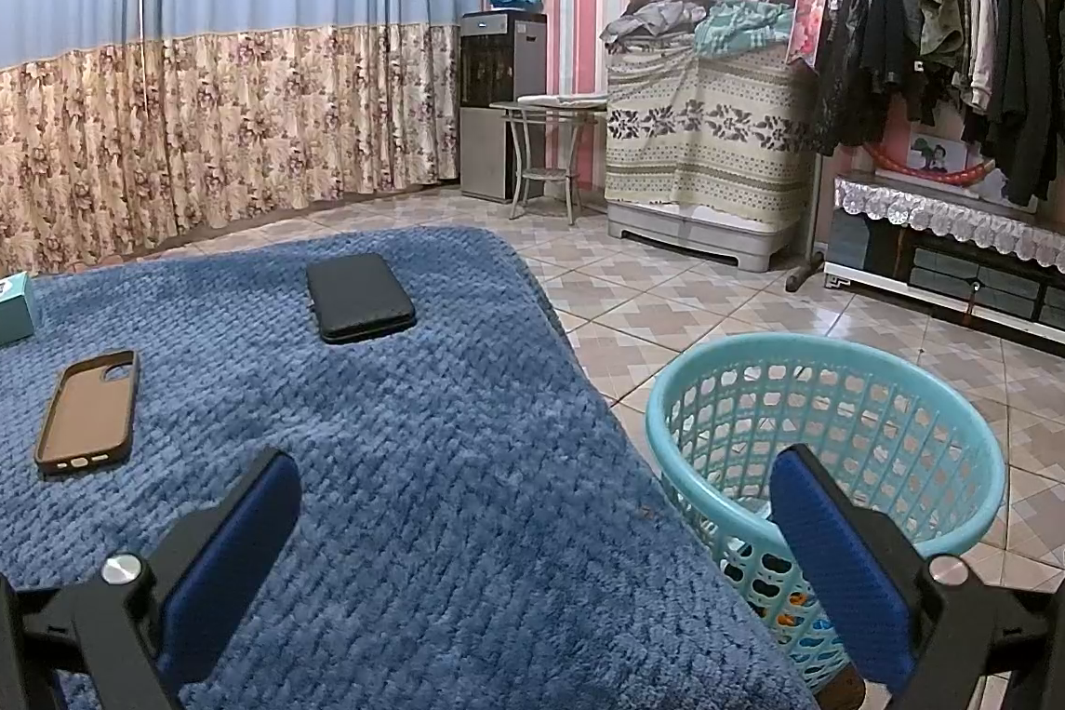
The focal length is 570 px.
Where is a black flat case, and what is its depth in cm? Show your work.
Location: (358, 297)
Edges: (311, 306), (403, 287)
Size in pixels = sqrt((403 - 311)^2 + (306 - 287)^2) = 94 px
Actual size ≈ 8.3 cm
Distance from the camera = focal length * actual size / size in pixels = 570 * 8.3 / 94 = 50.3 cm
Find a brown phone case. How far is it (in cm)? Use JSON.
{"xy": [89, 409], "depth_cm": 30.9}
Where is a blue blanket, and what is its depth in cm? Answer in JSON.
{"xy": [436, 508], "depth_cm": 27.4}
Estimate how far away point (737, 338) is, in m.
0.425
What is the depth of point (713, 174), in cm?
204.4
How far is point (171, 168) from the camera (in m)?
2.178
